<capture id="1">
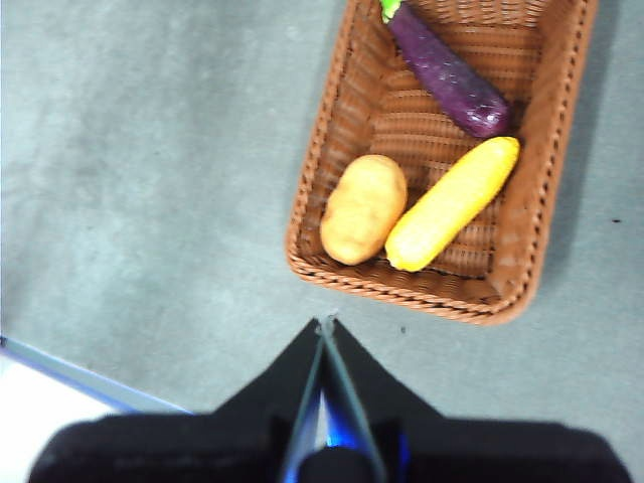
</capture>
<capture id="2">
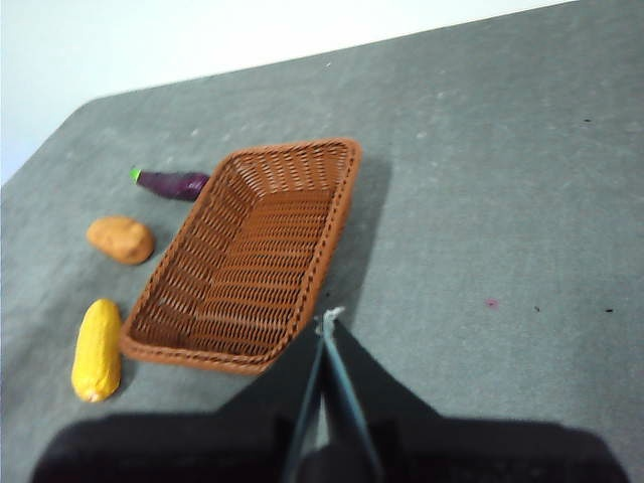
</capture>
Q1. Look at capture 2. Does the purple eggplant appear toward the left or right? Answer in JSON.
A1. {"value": "left"}

